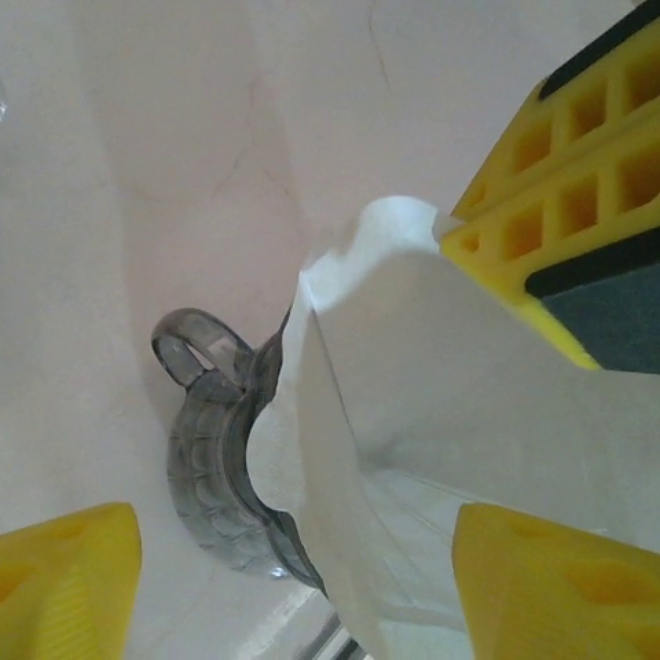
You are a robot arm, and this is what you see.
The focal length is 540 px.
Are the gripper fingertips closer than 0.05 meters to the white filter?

no

